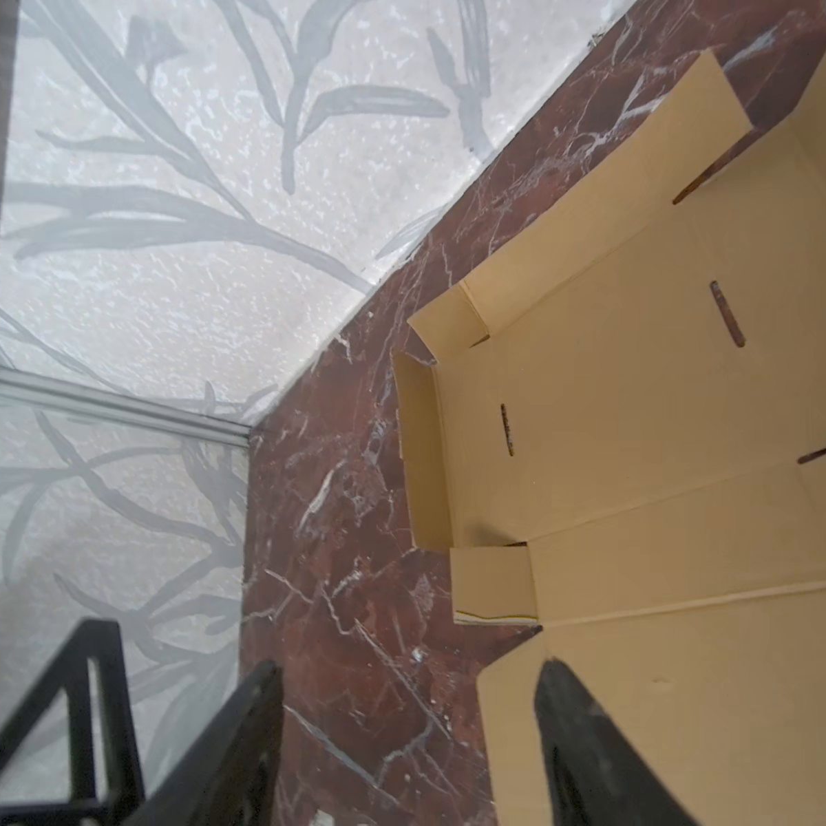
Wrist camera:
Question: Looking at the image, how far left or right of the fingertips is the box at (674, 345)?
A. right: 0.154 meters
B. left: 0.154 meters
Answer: A.

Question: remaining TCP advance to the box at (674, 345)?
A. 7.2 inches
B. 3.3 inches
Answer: A.

